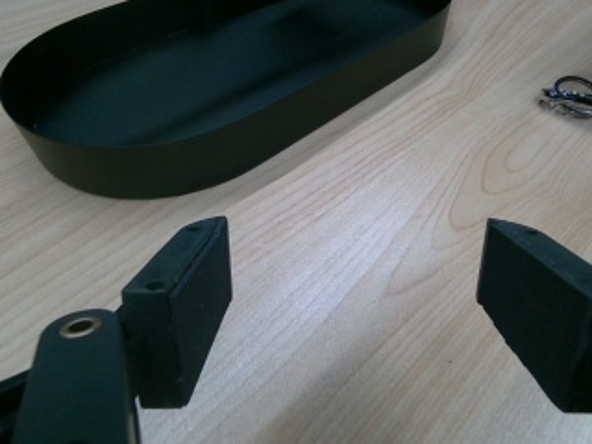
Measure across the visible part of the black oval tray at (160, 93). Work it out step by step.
Real span: about 17.8 cm
Edge pixels: (0, 98), (361, 98)
Apparent span = 361 - 0 = 361 px
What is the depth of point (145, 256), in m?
0.164
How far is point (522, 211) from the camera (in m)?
0.180
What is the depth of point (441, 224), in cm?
17.5
